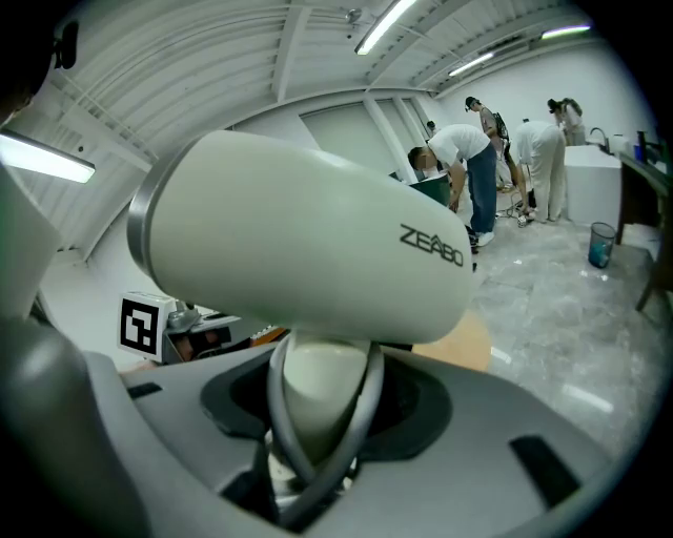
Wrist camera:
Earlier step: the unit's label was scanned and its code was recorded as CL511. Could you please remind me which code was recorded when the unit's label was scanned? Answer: CL511
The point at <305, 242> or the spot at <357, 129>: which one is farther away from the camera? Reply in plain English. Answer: The spot at <357, 129>, it's more distant.
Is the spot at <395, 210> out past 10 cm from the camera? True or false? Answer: False
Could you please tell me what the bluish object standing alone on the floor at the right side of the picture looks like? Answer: A see-through waste bin
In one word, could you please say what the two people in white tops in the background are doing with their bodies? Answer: Bending
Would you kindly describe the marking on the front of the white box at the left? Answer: It has a black-and-white square marker with a blocky pattern.
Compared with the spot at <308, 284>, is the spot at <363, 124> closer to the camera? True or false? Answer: False
